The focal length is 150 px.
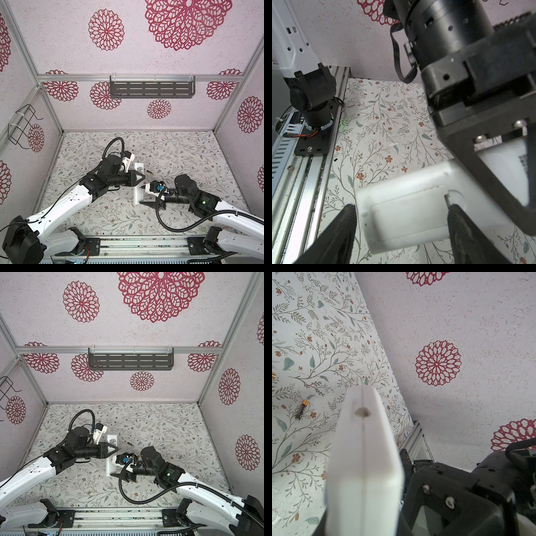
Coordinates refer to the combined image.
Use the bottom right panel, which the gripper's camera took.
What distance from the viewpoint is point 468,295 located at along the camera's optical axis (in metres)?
0.57

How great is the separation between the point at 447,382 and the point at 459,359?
0.09 metres

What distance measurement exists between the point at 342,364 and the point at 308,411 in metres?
0.18

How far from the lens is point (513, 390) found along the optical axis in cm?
62.1

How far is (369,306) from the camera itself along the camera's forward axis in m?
0.67

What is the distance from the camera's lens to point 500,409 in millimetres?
653

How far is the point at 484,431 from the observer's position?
27.45 inches

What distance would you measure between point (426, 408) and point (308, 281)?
2.062 feet

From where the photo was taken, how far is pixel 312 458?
0.26 meters

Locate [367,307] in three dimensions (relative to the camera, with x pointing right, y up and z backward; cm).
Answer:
(-17.2, 42.9, -67.4)

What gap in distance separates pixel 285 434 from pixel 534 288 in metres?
0.73

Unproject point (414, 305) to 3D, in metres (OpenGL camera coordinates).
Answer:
(0.033, 0.371, -0.621)

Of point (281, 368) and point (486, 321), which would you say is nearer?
point (281, 368)

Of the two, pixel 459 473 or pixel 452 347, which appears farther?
pixel 452 347

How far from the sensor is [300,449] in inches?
9.65

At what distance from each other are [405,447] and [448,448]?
0.866 ft

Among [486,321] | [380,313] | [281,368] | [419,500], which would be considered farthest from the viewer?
[380,313]

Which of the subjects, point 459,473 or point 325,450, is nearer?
point 459,473

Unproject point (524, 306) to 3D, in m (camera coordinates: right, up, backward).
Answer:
(0.334, 0.267, -0.542)

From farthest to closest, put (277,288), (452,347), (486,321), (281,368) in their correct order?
(452,347) → (486,321) → (277,288) → (281,368)

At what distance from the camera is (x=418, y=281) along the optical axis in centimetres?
59.1

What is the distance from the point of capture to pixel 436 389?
2.297 feet

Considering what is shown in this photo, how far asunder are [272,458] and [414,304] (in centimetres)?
67.1
